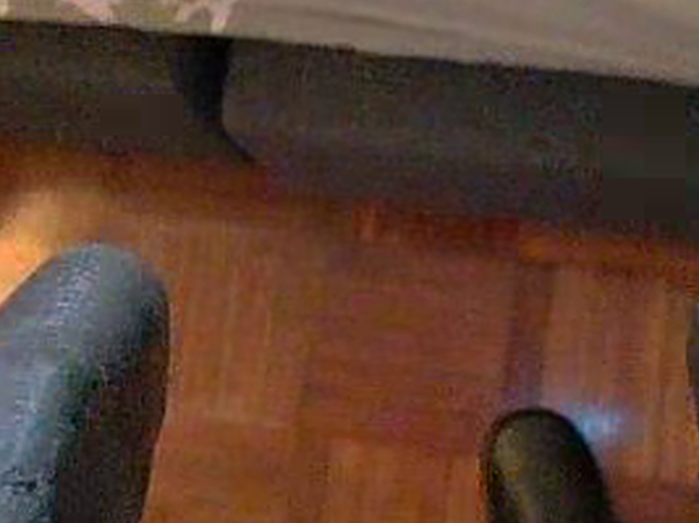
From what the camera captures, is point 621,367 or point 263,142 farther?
point 621,367

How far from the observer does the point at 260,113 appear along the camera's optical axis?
17.62 inches

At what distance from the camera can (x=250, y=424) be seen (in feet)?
2.30

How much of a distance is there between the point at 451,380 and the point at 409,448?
5.2cm

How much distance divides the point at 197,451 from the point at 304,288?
0.427 feet

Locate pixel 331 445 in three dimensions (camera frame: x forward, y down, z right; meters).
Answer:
(0.692, 0.122, -0.013)

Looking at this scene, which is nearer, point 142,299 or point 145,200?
point 142,299

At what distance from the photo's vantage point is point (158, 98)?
45.1 centimetres

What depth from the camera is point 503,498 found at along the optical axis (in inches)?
25.91

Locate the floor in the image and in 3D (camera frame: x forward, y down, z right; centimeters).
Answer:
(302, 500), at (69.3, 15.8, -3.2)

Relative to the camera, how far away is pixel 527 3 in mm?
320

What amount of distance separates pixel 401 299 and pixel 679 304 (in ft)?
0.58

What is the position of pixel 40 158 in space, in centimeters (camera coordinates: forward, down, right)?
(72.1, -7.0, -21.2)

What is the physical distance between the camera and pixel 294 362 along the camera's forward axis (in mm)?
698

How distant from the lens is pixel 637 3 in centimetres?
31.2

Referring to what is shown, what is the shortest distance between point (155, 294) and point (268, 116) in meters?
0.36

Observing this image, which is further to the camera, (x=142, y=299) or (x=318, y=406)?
(x=318, y=406)

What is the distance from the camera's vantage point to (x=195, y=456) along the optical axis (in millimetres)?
704
